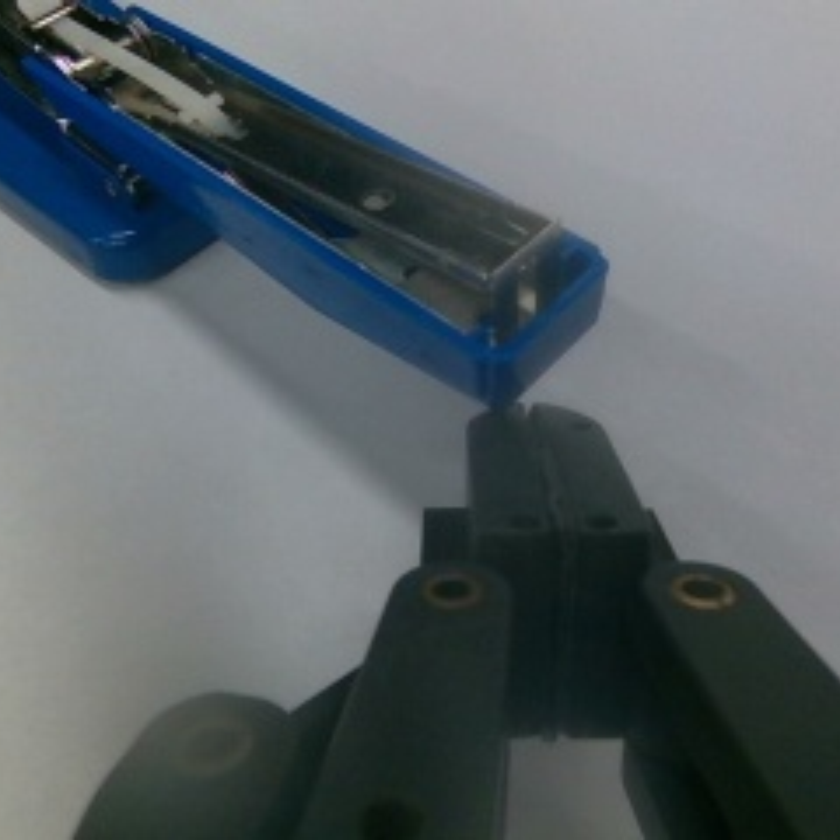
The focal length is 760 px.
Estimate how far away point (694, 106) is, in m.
0.180
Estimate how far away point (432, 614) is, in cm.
6.6
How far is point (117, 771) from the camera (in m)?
0.053
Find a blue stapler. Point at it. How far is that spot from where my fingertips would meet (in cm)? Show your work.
Where the fingertips would meet: at (521, 463), depth ≈ 11.2 cm
Blue stapler: at (145, 148), depth ≈ 12.3 cm
Ahead = object depth - fingertip depth = 12.3 - 11.2 = 1.1 cm
Right of the fingertips ≈ -6.0 cm
Down from the fingertips ≈ -5.0 cm
Distance = √(ahead² + right² + down²) = √(1.1² + (-6.0)² + (-5.0)²) = 7.9 cm
